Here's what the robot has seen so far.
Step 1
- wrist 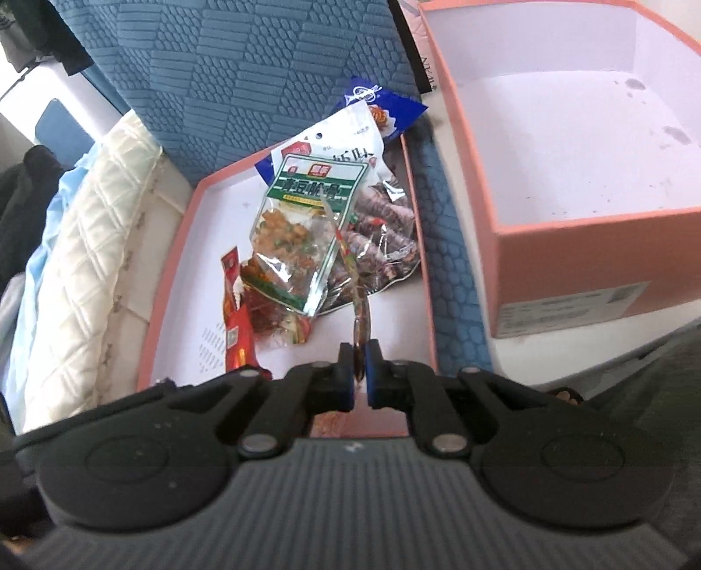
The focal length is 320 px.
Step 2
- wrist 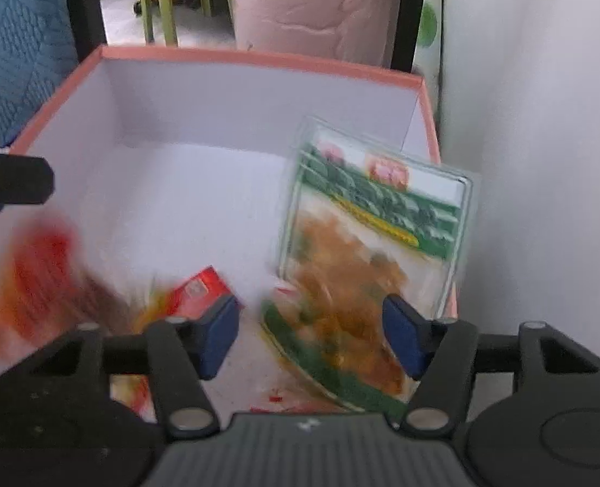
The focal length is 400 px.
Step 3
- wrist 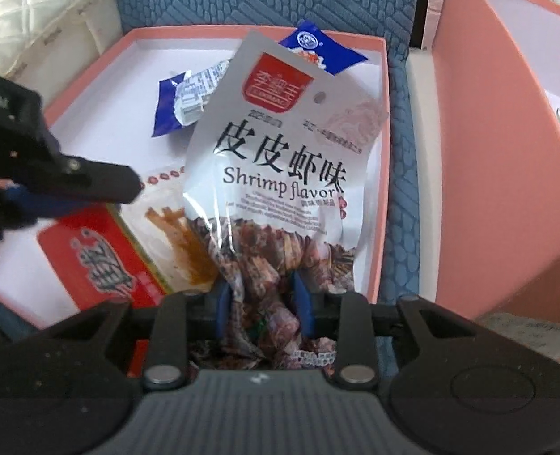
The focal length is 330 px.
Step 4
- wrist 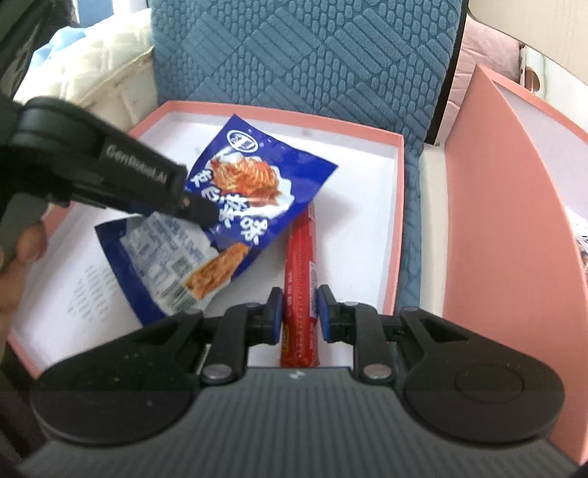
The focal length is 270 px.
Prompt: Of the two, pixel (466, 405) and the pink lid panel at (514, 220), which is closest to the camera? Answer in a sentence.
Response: From the camera's viewpoint, the closer of pixel (466, 405) and the pink lid panel at (514, 220) is pixel (466, 405).

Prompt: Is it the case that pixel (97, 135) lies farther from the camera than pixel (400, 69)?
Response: no

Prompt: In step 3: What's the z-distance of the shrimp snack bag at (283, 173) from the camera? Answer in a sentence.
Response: The camera is separated from the shrimp snack bag at (283, 173) by 0.145 m.

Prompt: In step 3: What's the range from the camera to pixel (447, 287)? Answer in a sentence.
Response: The distance from the camera to pixel (447, 287) is 0.167 m.

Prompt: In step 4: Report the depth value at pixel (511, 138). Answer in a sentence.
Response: From where the picture was taken, pixel (511, 138) is about 0.123 m away.

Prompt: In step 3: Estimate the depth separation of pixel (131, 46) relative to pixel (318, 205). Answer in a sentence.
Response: With pixel (318, 205) set to zero depth, pixel (131, 46) sits at 0.191 m.

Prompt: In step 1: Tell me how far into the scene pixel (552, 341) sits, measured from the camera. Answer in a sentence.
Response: Pixel (552, 341) sits 0.185 m from the camera.

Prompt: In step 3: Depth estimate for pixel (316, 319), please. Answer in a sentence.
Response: Pixel (316, 319) appears at a camera distance of 0.093 m.

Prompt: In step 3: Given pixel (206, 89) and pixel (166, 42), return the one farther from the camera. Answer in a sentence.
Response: Of the pair pixel (206, 89) and pixel (166, 42), the one farther out is pixel (166, 42).

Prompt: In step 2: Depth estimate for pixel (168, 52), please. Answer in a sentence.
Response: Pixel (168, 52) lies at roughly 0.292 m from the camera.

